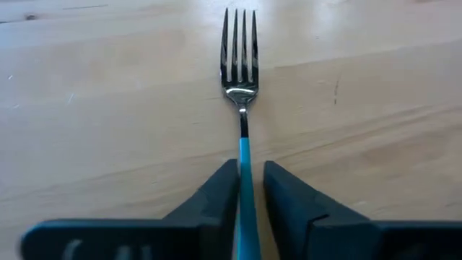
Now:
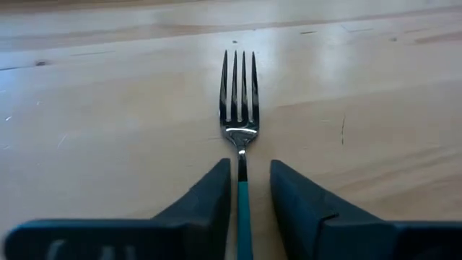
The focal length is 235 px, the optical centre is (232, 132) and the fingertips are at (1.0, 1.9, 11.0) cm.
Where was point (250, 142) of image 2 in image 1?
[250, 101]
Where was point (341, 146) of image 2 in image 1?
[334, 106]
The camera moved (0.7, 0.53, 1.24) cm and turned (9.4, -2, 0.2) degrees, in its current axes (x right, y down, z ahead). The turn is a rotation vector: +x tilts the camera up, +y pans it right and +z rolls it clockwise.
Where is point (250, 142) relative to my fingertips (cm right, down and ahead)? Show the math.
Match in image 1: (250, 101)
Lens distortion: too large to triangulate
Estimated depth ≈ 11.7 cm
Right of the camera = (x − centre x) × depth / focal length = (250 − 232) × 11.7 / 235 = 0.9 cm
Down from the camera = (y − centre y) × depth / focal length = (142 − 132) × 11.7 / 235 = 0.5 cm
Offset = (right, down, depth) − fingertips = (0.9, 0.5, 11.7) − (1.0, 1.9, 11.0) = (-0.1, -1.4, 0.7) cm
Between the fingers? maybe
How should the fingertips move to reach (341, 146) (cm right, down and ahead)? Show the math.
Match in image 1: (334, 106)
Lens distortion: small
Corrected for the turn = (334, 106) rotated by (-9.4, 2, -0.2) degrees = (343, 144)
Parallax in x = 343 − 341 = 2 px, too small to triangulate
Estimated depth ≈ 12.9 cm
Right of the camera = (x − centre x) × depth / focal length = (341 − 232) × 12.9 / 235 = 6.0 cm
Down from the camera = (y − centre y) × depth / focal length = (146 − 132) × 12.9 / 235 = 0.8 cm
Offset = (right, down, depth) − fingertips = (6.0, 0.8, 12.9) − (1.0, 1.9, 11.0) = (5.0, -1.1, 1.9) cm
Between the fingers? no
